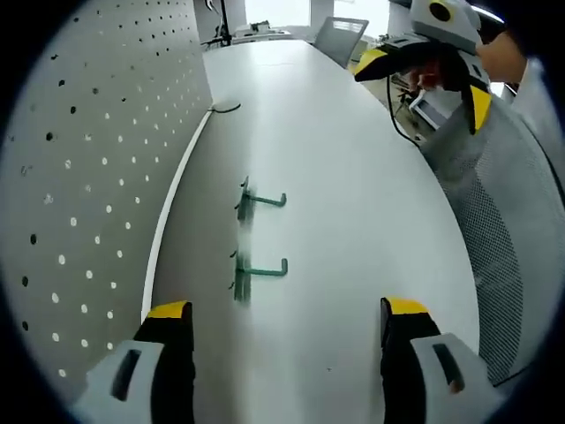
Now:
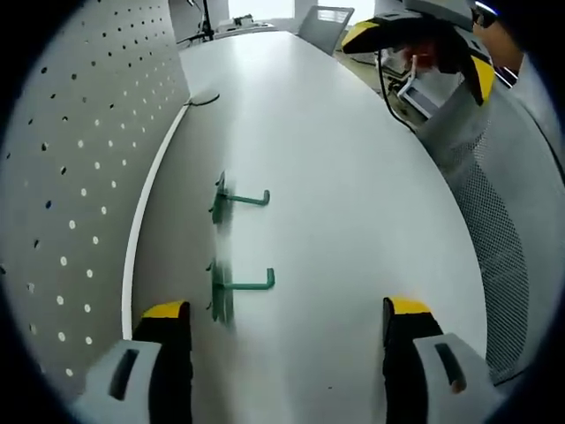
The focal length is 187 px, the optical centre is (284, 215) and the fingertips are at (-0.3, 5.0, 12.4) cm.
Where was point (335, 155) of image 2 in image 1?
[344, 166]
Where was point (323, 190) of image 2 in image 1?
[332, 195]
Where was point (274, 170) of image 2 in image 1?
[290, 175]
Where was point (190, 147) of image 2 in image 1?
[213, 154]
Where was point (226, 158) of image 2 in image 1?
[248, 163]
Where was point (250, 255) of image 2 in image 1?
[267, 247]
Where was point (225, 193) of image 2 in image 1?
[248, 194]
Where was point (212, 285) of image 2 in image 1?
[235, 268]
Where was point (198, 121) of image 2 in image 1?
[220, 128]
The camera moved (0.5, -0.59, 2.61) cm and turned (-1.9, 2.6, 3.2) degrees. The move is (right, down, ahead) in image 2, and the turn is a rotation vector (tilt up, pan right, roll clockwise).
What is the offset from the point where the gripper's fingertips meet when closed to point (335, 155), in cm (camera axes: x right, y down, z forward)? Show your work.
In image 1: (344, 166)
Lens distortion: small
Corrected for the turn = (344, 166) rotated by (1.9, -2.6, -3.2) degrees = (332, 157)
Shift in x = 332 − 335 = -3 px, too small to triangulate
Depth by eye ≈ 18.3 cm
Right of the camera ≈ 5.2 cm
Down from the camera ≈ -6.2 cm
From the fingertips = (right, down, depth) − fingertips = (5.2, -6.2, 18.3) − (-0.3, 5.0, 12.4) = (5.5, -11.2, 5.9) cm
Would the fingertips close on that exact spot? no
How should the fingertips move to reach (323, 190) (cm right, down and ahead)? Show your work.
In image 1: (332, 195)
Lens distortion: small
Corrected for the turn = (332, 195) rotated by (1.9, -2.6, -3.2) degrees = (322, 187)
Shift in y = 187 − 190 = -3 px, too small to triangulate
Depth by eye ≈ 16.1 cm
Right of the camera = (x − centre x) × depth ÷ focal length = (323 − 284) × 16.1 ÷ 187 = 3.4 cm
Down from the camera = (y − centre y) × depth ÷ focal length = (190 − 215) × 16.1 ÷ 187 = -2.2 cm
From the fingertips = (right, down, depth) − fingertips = (3.4, -2.2, 16.1) − (-0.3, 5.0, 12.4) = (3.7, -7.2, 3.7) cm
Would the fingertips close on that exact spot? no
